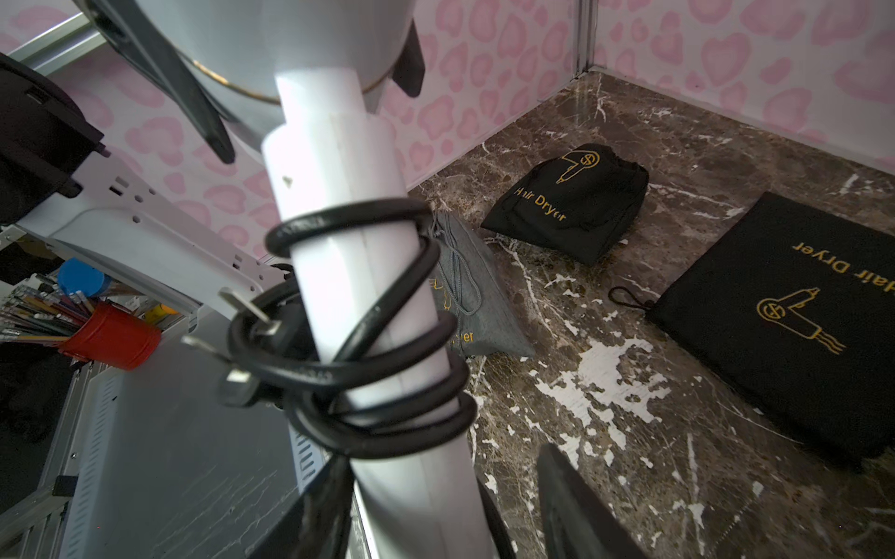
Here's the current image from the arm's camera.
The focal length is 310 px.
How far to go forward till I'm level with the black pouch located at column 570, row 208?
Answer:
0.378 m
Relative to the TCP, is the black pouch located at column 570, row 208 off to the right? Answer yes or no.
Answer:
Yes
